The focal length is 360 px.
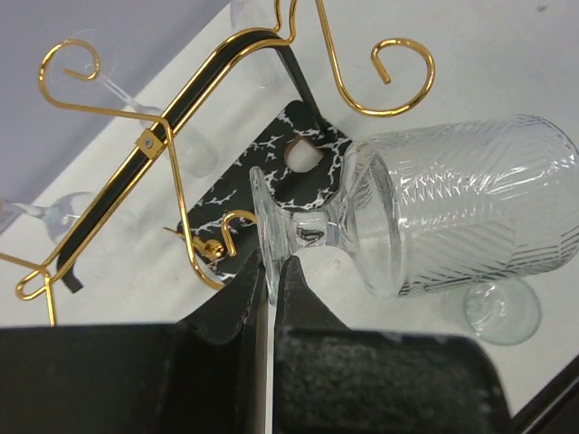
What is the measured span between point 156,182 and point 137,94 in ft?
0.54

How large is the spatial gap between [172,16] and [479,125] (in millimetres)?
567

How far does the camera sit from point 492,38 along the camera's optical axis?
0.48m

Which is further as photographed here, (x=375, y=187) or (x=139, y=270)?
(x=139, y=270)

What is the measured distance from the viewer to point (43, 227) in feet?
1.90

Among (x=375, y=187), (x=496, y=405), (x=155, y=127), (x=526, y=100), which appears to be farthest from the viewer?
(x=526, y=100)

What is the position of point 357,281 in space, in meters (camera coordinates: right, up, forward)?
(0.092, -0.079, 0.464)

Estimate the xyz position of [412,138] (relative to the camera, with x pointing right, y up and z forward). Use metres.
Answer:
(0.046, 0.030, 0.130)

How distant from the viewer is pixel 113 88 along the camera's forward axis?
0.57m

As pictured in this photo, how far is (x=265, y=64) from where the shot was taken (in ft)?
1.80

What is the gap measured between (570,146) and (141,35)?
1.917 feet

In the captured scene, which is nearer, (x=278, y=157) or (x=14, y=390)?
(x=14, y=390)

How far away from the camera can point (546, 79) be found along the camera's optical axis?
1.508ft

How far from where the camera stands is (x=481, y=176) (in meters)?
0.12

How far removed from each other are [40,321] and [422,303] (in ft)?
1.86

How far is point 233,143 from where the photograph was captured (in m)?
0.53

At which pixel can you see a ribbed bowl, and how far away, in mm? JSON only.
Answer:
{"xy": [461, 212], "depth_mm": 118}

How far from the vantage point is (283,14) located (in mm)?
555
